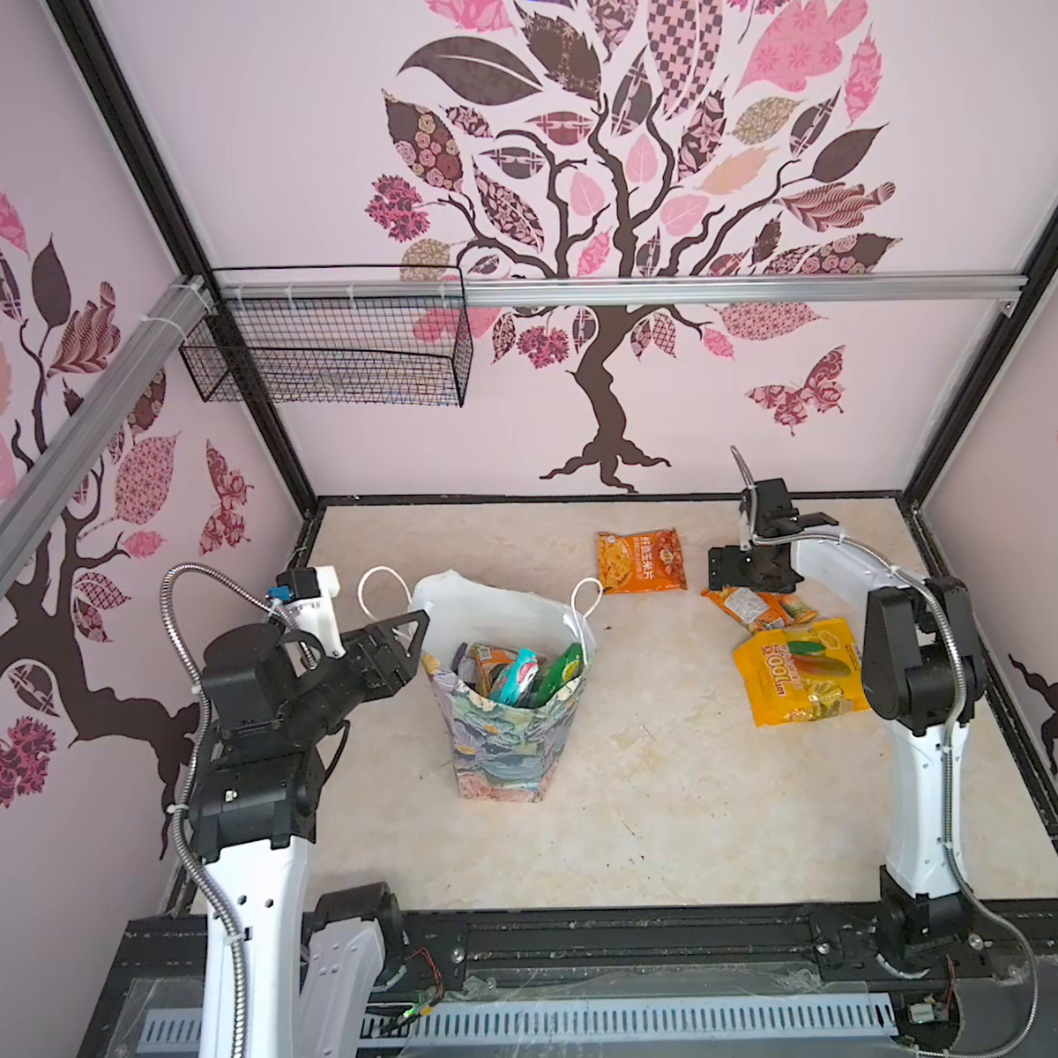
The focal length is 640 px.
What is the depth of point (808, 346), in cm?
104.9
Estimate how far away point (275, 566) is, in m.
1.17
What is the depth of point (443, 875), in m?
0.81
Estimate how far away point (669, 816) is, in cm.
85.9
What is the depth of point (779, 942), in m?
0.77
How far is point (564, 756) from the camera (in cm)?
90.1
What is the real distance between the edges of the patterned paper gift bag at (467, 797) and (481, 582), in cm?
29.3
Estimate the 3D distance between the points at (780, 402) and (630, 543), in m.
0.37
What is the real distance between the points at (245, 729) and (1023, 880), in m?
0.92
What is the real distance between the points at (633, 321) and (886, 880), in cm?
83.3
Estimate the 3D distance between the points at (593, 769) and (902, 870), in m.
0.39
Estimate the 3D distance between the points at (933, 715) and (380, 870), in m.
0.68
